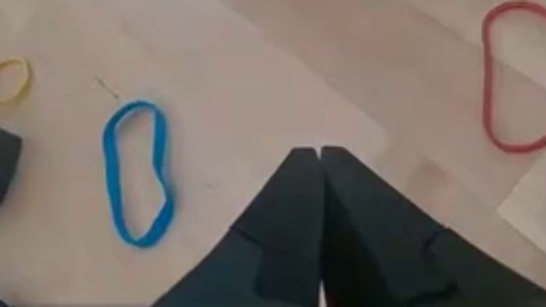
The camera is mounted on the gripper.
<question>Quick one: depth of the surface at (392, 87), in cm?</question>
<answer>25.9 centimetres.</answer>
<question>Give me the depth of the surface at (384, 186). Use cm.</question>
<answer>8.9 centimetres.</answer>
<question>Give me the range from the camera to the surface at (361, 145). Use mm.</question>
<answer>258 millimetres.</answer>
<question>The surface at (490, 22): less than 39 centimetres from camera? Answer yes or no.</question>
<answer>Yes.</answer>
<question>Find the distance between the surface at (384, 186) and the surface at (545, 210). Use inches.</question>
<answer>6.0 inches.</answer>
